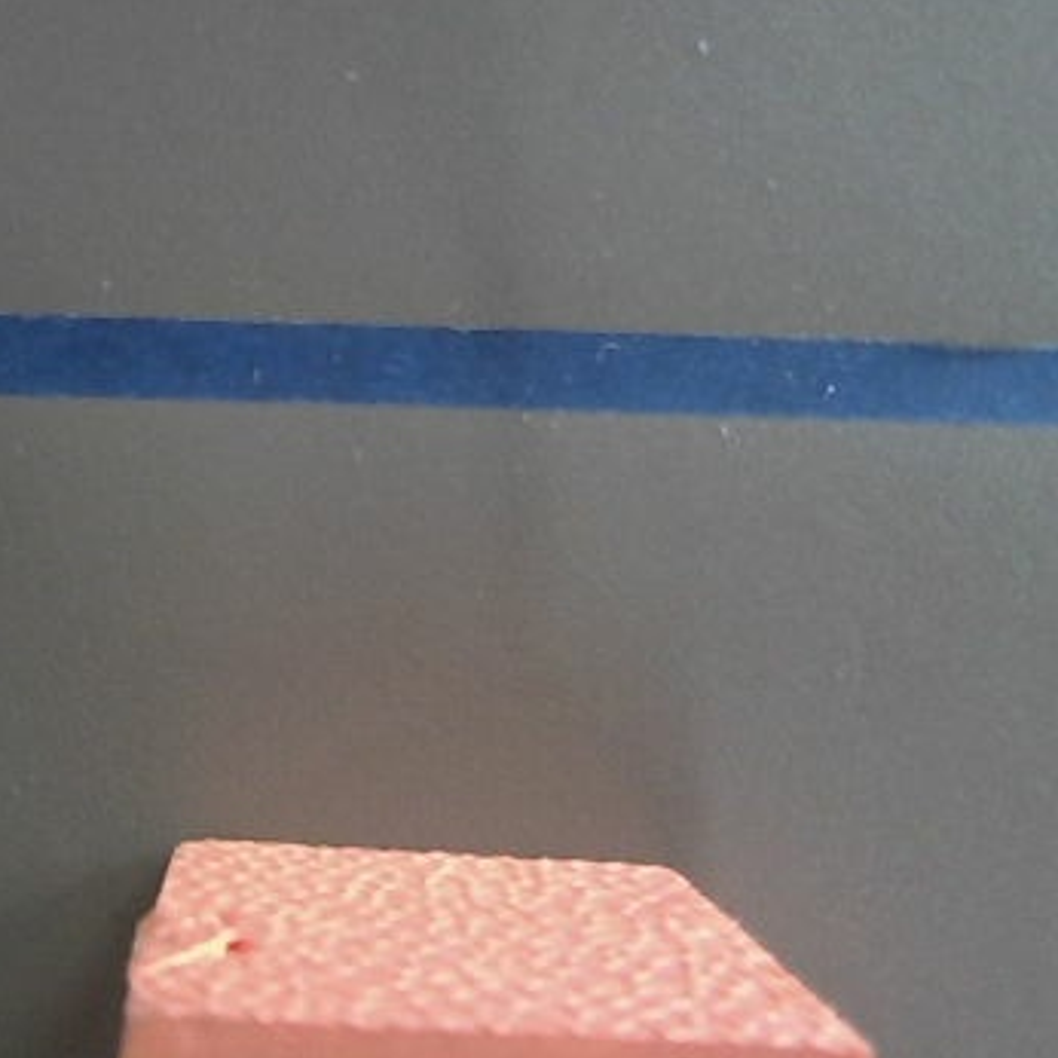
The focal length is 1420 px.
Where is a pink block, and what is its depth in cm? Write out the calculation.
Position in the image: (350, 1016)
Opposite edges: (126, 1013), (833, 1013)
Size in pixels = 833 - 126 = 707 px
Actual size ≈ 6.2 cm
Distance = focal length · actual size / size in pixels = 1420 · 6.2 / 707 = 12.5 cm
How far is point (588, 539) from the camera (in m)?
0.174
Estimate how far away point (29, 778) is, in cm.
17.1
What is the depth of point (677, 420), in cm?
17.5
